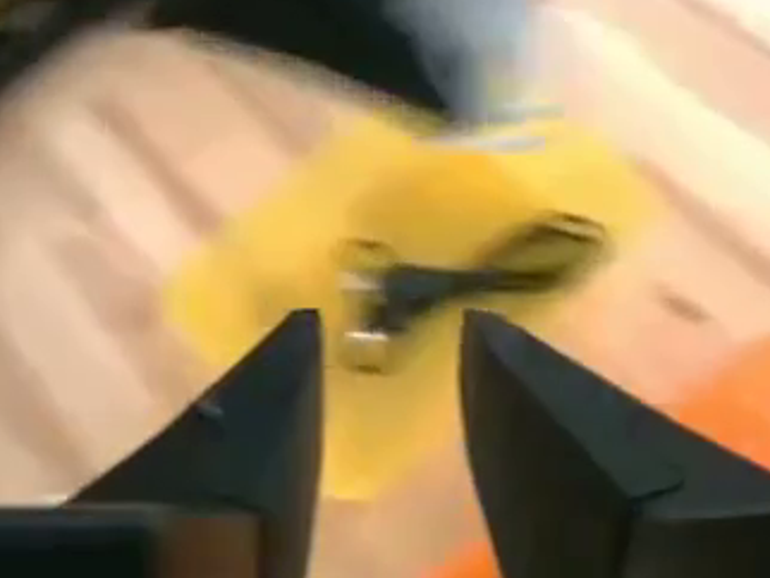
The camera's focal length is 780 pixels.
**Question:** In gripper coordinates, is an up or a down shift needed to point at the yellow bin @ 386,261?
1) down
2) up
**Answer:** 1

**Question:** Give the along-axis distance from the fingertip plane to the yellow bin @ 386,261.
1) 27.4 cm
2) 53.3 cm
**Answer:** 1

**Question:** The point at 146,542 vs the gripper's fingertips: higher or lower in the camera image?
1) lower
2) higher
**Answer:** 1

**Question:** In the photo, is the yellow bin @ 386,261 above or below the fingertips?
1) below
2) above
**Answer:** 2

